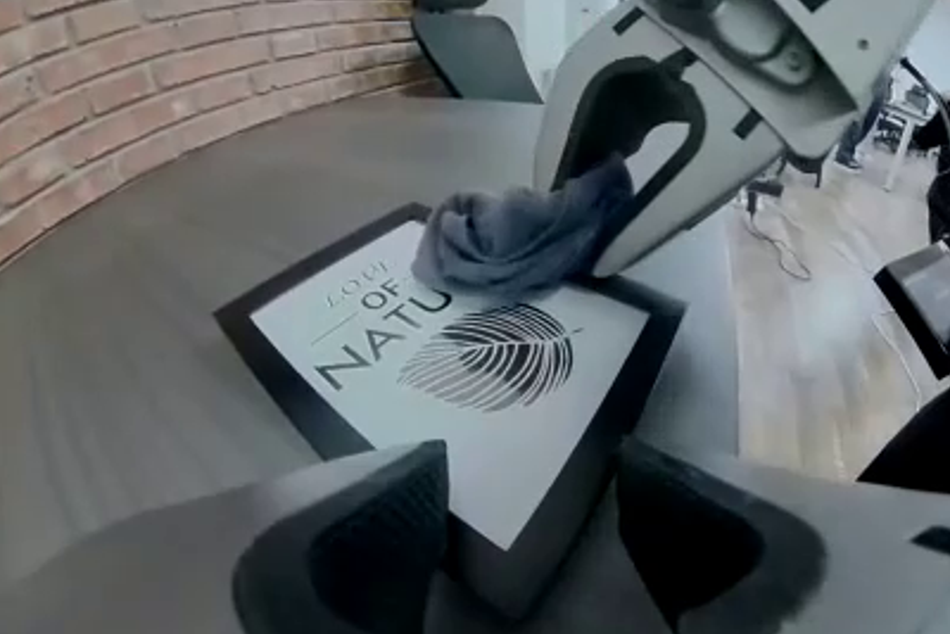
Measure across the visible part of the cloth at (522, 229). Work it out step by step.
Physical size ≈ 4.5 cm
Edges: (512, 189), (538, 290)
Size in the image = √((538 - 512)² + (290 - 189)²) = 104 px
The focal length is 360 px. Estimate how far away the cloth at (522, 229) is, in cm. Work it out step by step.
Depth = focal length · physical size / size in the image = 360 · 4.5 / 104 = 15.6 cm
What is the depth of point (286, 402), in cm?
12.7
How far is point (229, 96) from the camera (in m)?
0.515
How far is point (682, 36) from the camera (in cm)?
12.4
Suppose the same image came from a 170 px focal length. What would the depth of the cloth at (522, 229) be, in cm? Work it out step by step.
Depth = focal length · physical size / size in the image = 170 · 4.5 / 104 = 7.4 cm
